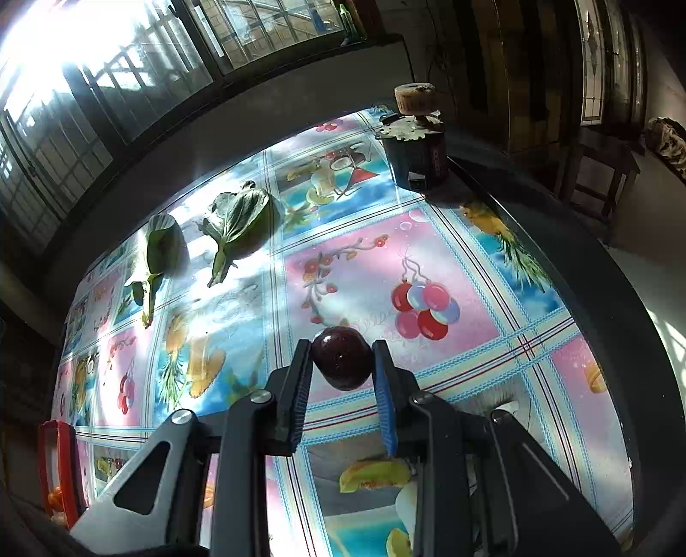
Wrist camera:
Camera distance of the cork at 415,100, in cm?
15.8
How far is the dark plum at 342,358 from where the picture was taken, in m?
0.108
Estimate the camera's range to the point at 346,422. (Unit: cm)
12.6
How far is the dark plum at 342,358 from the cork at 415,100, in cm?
18.4
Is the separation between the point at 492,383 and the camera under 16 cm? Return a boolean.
true
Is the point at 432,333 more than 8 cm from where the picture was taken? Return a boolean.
true
